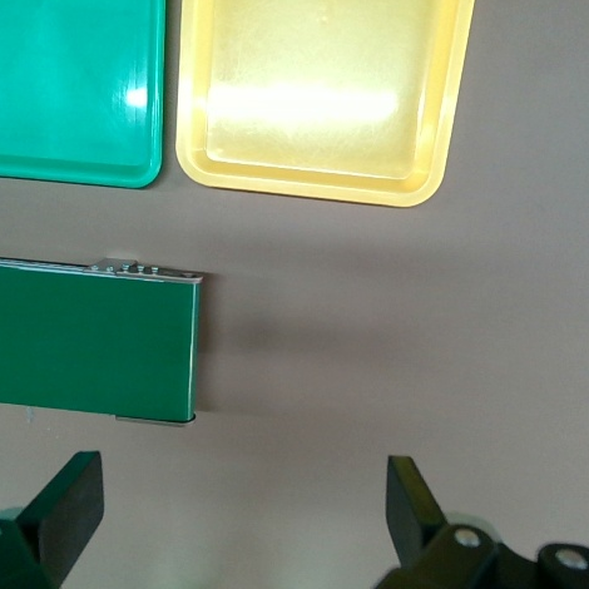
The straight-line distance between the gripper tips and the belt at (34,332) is 40.3 cm.
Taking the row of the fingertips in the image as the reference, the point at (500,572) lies below it.
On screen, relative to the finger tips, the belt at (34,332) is higher.
